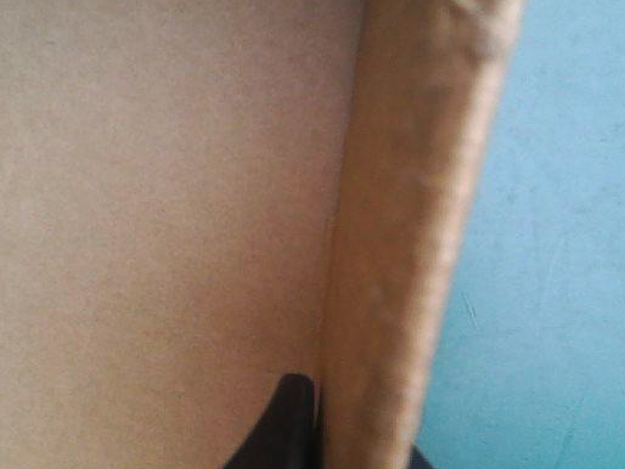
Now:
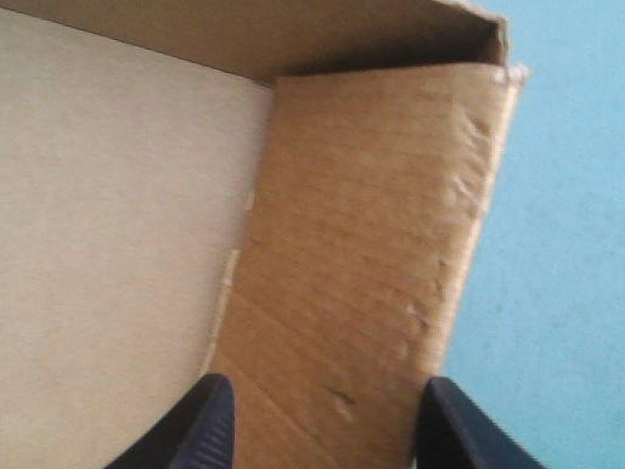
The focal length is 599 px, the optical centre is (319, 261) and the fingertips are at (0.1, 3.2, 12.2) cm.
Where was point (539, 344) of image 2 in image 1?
[563, 236]
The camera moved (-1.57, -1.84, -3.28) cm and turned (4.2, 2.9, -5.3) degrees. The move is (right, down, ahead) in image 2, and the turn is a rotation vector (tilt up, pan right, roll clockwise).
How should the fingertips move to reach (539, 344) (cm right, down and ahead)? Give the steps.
Match in image 1: (563, 236)
Lens distortion: small
Without the rotation = (563, 236) rotated by (-4.2, -2.9, 5.3) degrees = (528, 301)
Shift in y = 301 - 344 = -43 px
Pixels from centre = 301 - 261 = 40 px
Depth = (focal length × move down - pixels from centre × move ahead) / shift = (599 × (-1.84) - 40 × (-3.28)) / (-43) = (-1102.16 - (-131.2)) / (-43) = -970.96 / (-43) = 22.6 cm
Right of the camera = (x - centre x) × depth / focal length = (539 - 319) × 22.6 / 599 = 8.3 cm
Down from the camera = (y - centre y) × depth / focal length = (344 - 261) × 22.6 / 599 = 3.1 cm
Offset = (right, down, depth) - fingertips = (8.3, 3.1, 22.6) - (0.1, 3.2, 12.2) = (8.2, -0.1, 10.4) cm
Would the fingertips close on that exact spot? no
